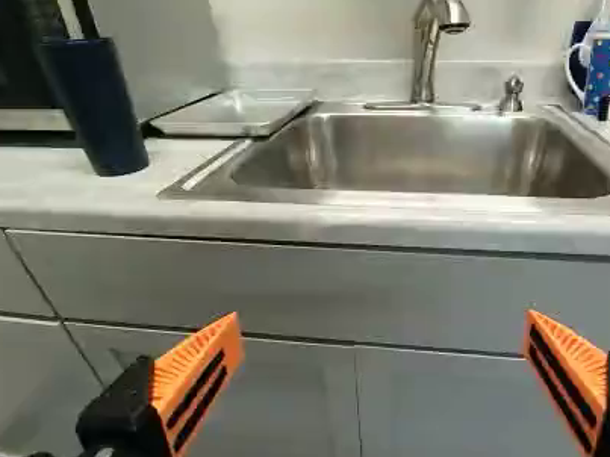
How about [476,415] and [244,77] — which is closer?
[476,415]

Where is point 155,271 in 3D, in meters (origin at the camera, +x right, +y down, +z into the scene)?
(-0.178, 0.054, 0.480)

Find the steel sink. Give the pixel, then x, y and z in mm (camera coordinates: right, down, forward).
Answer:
[420,153], at (239, -157, 719)

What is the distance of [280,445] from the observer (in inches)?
23.32

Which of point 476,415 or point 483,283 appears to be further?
point 476,415

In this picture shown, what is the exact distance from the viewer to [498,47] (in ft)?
2.36

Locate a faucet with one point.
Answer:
(429, 34)

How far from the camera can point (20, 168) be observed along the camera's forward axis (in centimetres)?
59.7

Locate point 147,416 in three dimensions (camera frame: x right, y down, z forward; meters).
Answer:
(-0.049, 0.060, 0.122)

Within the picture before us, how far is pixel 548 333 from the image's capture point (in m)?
0.13

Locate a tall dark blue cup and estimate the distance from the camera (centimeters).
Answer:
[96,109], 48.8 centimeters

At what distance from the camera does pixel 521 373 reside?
396mm

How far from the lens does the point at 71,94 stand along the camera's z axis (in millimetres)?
477

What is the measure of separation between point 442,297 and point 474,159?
1.385ft

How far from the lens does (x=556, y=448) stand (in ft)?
1.46

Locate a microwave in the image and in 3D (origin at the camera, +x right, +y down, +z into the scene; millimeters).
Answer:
[109, 2], at (-270, -320, 577)

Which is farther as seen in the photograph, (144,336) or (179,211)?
(144,336)

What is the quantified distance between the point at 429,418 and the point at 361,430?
0.11 m

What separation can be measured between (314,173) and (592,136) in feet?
1.70

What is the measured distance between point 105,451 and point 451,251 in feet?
1.06

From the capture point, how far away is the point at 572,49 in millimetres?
591
